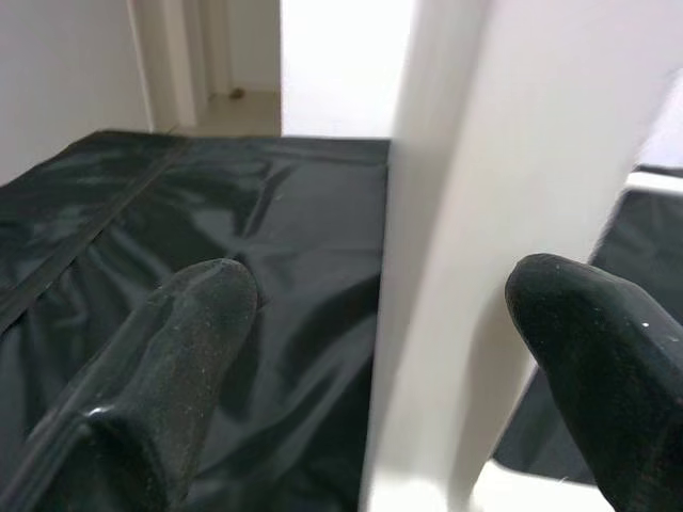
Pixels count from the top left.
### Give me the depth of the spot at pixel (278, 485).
225 mm.

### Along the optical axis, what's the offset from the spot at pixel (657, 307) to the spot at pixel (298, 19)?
535 mm.

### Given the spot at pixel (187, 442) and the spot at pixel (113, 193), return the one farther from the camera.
The spot at pixel (113, 193).

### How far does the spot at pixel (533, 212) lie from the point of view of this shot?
95 mm.

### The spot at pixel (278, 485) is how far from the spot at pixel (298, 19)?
592 mm.

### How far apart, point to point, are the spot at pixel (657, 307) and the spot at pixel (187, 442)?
77 mm.

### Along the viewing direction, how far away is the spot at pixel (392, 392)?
130 mm.

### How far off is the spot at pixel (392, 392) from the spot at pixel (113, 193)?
468 mm.

